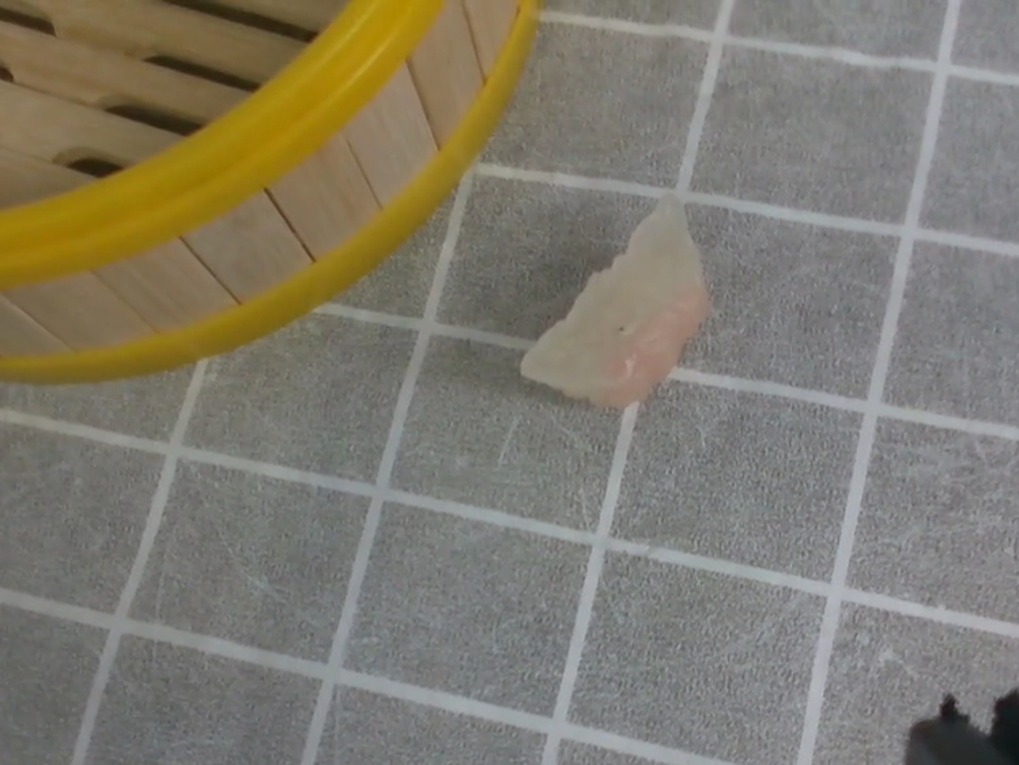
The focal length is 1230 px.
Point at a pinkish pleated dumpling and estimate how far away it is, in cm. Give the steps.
Location: (604, 355)
Edges: (570, 396), (696, 247)
Apparent size = sqrt((696 - 570)^2 + (396 - 247)^2) = 195 px
True size: about 4.2 cm
Distance = focal length * true size / apparent size = 1230 * 4.2 / 195 = 26.5 cm
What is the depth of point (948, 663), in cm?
24.6
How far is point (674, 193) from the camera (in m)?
0.277
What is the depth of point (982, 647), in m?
0.246
